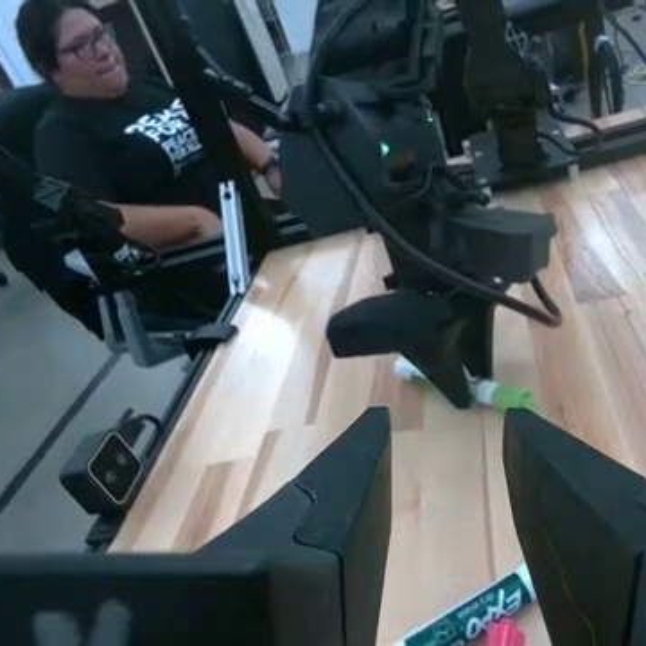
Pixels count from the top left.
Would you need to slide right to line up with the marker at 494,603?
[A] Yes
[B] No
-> [A]
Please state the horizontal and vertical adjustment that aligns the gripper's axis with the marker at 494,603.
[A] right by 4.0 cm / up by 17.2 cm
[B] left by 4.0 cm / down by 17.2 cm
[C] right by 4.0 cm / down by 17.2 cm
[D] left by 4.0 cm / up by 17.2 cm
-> [C]
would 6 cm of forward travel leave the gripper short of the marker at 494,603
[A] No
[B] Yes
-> [B]
